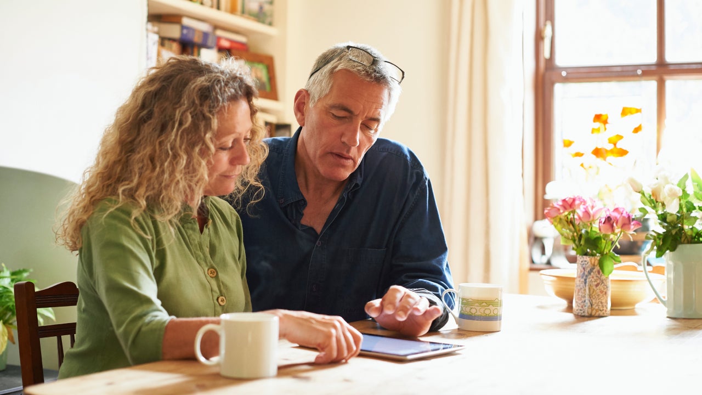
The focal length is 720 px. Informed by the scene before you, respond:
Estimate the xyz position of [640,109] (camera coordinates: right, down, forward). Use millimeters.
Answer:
(1329, -401, 3295)

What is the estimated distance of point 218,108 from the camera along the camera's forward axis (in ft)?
4.38

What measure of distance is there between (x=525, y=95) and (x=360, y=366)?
113 inches

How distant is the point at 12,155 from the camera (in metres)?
2.51

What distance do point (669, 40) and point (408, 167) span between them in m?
2.39

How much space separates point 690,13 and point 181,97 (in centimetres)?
317

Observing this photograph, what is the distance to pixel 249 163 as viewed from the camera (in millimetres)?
1636

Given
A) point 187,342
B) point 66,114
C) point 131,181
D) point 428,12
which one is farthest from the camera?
point 428,12

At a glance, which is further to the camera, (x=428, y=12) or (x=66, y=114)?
(x=428, y=12)

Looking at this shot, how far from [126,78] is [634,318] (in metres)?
2.16

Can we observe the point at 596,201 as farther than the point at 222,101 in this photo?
Yes

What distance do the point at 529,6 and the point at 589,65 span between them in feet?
1.48

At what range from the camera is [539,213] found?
3824mm

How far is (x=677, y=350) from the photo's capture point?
1357 millimetres

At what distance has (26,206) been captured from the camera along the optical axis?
3.06m

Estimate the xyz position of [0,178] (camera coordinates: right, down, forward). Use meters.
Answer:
(-1.45, -0.08, 2.97)

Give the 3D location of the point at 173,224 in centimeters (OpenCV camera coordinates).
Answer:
(-33, 5, 134)

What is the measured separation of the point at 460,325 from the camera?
1531mm

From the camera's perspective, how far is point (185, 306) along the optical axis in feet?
4.26

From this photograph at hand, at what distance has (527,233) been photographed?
376cm

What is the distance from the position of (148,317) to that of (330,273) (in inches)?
30.4

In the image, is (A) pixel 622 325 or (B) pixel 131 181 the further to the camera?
(A) pixel 622 325

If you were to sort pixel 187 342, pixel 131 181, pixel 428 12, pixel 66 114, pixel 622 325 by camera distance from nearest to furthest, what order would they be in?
pixel 187 342 → pixel 131 181 → pixel 622 325 → pixel 66 114 → pixel 428 12
